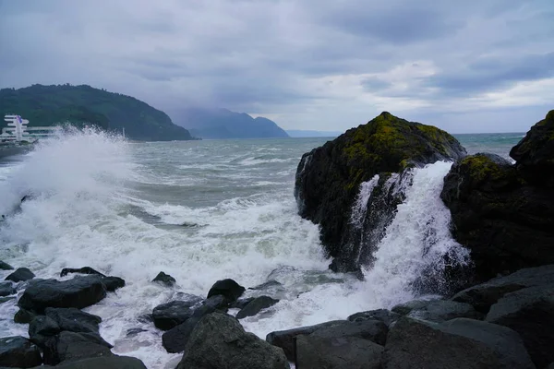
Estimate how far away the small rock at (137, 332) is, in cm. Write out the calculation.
Opposite edges: (126, 335), (147, 330)
Real span ≈ 37.3 cm
Span in pixels = √((147 - 126)² + (335 - 330)²) = 22 px
Focal length ≈ 400 px
Depth = focal length × real span / span in pixels = 400 × 37.3 / 22 = 678.2 cm
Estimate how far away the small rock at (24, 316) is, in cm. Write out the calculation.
Opposite edges: (14, 315), (36, 315)
Real span ≈ 38.8 cm
Span in pixels = 36 - 14 = 22 px
Depth = focal length × real span / span in pixels = 400 × 38.8 / 22 = 705.5 cm
